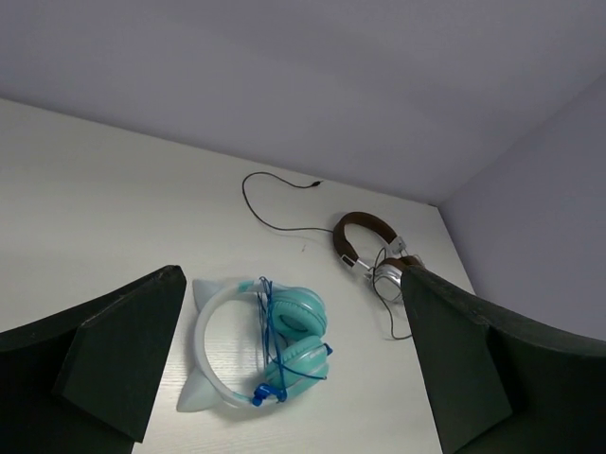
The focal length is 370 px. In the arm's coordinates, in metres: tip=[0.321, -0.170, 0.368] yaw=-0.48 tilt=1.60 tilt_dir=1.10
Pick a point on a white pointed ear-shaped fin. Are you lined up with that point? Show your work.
White pointed ear-shaped fin: pixel (199, 396)
Where the gripper would land, going straight down: (136, 441)
Error right in the image ≈ 0.056 m
Error up in the image ≈ 0.052 m
Image right, in the arm's axes = (cos(yaw), sin(yaw)) = (cos(-0.48), sin(-0.48)) = (0.887, -0.462)
Image up, in the arm's axes = (-sin(yaw), cos(yaw)) = (0.462, 0.887)
Move = error right × image right + error up × image up = 0.056 × (0.887, -0.462) + 0.052 × (0.462, 0.887) = (0.074, 0.020) m
Goal = tip + move = (0.321, -0.170) + (0.074, 0.020) = (0.395, -0.150) m
Distance to move = √(0.074² + 0.020²) = 0.077 m
Lined up (within 0.02 m)? 0.077 ≥ 0.02, so no
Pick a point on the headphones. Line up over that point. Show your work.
Headphones: pixel (291, 311)
Where the gripper would land, going straight down: (136, 441)
Error right in the image ≈ 0.144 m
Error up in the image ≈ 0.158 m
Image right, in the arm's axes = (cos(yaw), sin(yaw)) = (cos(-0.48), sin(-0.48)) = (0.887, -0.462)
Image up, in the arm's axes = (-sin(yaw), cos(yaw)) = (0.462, 0.887)
Move = error right × image right + error up × image up = 0.144 × (0.887, -0.462) + 0.158 × (0.462, 0.887) = (0.201, 0.074) m
Goal = tip + move = (0.321, -0.170) + (0.201, 0.074) = (0.522, -0.096) m
Distance to move = √(0.201² + 0.074²) = 0.214 m
Already lined up (within 0.02 m)? 0.214 ≥ 0.02, so no
